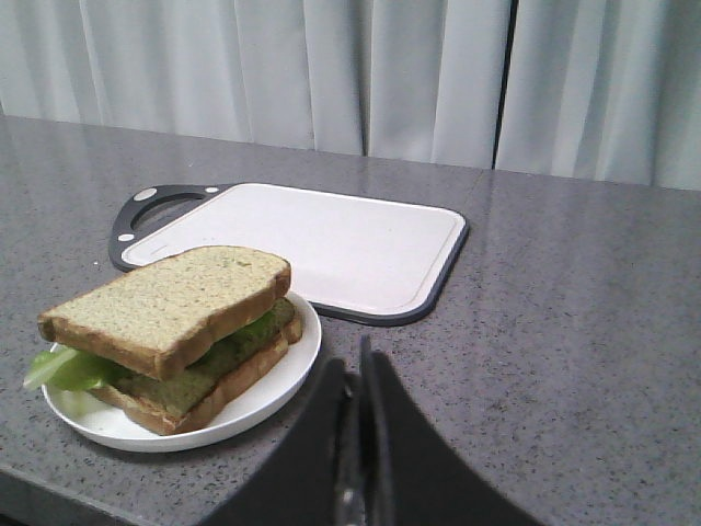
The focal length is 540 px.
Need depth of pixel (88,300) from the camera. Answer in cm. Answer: Around 35 cm.
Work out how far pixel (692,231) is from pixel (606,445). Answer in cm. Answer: My estimate is 37 cm.
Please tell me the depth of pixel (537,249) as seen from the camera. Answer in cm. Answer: Roughly 55 cm from the viewpoint.
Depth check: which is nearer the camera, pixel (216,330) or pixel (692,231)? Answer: That would be pixel (216,330).
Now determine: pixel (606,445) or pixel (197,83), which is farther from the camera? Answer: Probably pixel (197,83).
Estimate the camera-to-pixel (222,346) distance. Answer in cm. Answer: Depth: 35 cm.
